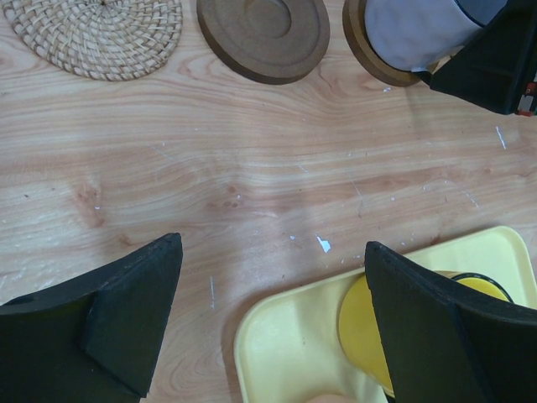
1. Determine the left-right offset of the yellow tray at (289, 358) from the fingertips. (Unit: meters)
That's 0.013 meters right.
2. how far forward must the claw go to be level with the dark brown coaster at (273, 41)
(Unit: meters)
0.180 meters along the approach axis.
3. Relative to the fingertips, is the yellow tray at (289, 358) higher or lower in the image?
In the image, the yellow tray at (289, 358) appears lower than the fingertips.
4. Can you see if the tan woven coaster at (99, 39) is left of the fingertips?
Yes.
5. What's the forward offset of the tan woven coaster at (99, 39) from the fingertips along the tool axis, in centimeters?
The tan woven coaster at (99, 39): 13.5 centimeters.
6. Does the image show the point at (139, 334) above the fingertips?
No.
